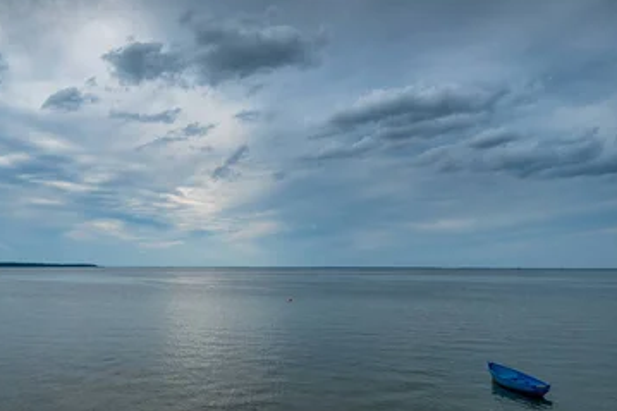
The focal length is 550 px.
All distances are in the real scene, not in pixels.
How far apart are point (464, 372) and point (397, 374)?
6.45 meters

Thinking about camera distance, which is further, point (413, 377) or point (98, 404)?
point (413, 377)

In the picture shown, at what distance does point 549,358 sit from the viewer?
61.6 metres

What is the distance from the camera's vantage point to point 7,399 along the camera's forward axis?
3720 cm

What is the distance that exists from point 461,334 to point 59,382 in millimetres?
52167

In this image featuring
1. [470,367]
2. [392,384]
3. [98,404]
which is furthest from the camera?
[470,367]

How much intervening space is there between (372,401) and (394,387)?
4.88 m

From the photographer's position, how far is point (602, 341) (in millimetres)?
74482

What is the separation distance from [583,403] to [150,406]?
101 feet

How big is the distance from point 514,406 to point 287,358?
21445 millimetres

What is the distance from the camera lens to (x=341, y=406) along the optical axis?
39268 millimetres

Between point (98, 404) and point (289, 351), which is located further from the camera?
point (289, 351)

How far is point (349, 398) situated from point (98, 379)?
2004cm

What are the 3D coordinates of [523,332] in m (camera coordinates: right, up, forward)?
(27.87, -16.71, 80.63)

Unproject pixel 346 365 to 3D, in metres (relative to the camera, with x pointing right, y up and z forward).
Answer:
(3.08, -14.58, 53.32)

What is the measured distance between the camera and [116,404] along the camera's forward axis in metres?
37.3

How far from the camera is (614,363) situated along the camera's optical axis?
59341 mm

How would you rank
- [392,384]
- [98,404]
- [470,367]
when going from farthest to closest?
[470,367]
[392,384]
[98,404]

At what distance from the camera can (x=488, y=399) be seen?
43.7m

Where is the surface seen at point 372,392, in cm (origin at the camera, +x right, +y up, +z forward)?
(435, -1373, 4334)

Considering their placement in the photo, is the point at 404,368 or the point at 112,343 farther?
the point at 112,343

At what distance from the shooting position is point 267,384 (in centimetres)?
4505

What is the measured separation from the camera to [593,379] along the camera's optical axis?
172 ft
